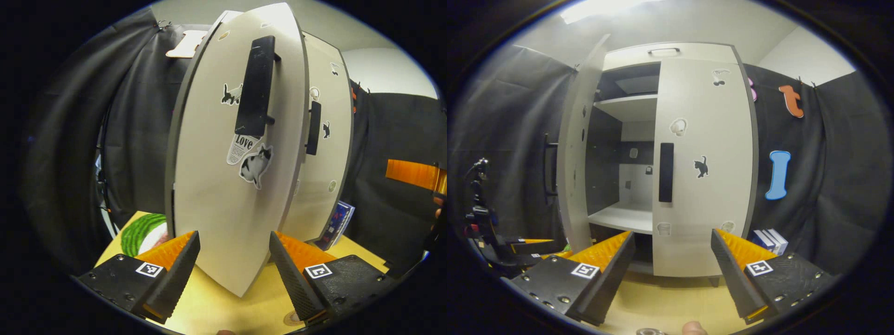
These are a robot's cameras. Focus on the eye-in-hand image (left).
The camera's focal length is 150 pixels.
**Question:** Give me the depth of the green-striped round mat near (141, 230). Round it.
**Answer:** around 15 in

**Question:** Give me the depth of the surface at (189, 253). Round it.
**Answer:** around 4 in

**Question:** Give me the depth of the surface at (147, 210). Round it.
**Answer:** around 25 in

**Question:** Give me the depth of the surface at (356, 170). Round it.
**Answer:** around 22 in

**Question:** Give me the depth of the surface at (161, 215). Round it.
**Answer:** around 20 in

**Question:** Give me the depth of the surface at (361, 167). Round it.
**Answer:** around 21 in

